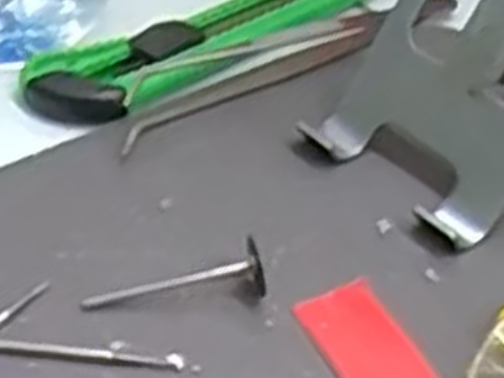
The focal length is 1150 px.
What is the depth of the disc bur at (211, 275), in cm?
27.4
